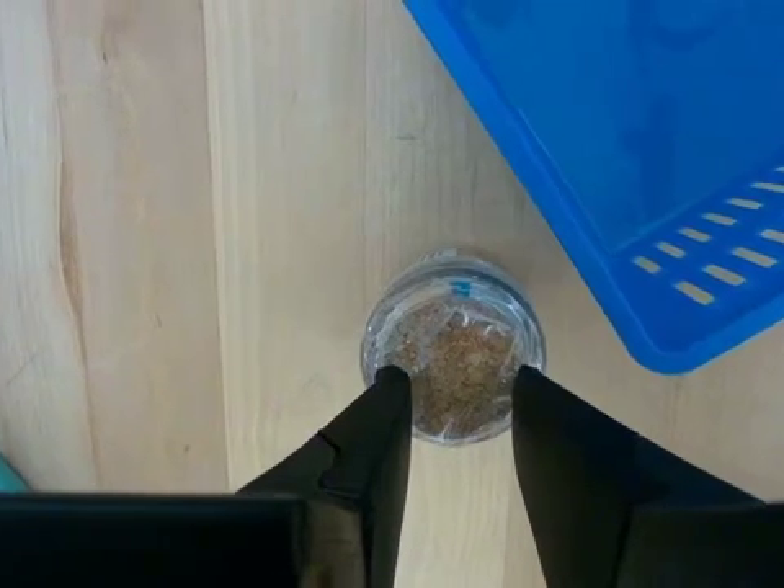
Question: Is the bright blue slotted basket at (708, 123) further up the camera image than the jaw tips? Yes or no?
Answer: yes

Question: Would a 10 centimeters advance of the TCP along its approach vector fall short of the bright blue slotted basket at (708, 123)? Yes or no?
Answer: no

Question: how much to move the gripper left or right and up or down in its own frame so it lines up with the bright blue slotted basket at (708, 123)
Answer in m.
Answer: 0.066 meters right and 0.052 meters up

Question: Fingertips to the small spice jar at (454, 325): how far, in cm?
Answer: 1.9 centimeters

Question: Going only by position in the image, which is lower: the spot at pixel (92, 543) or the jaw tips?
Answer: the spot at pixel (92, 543)

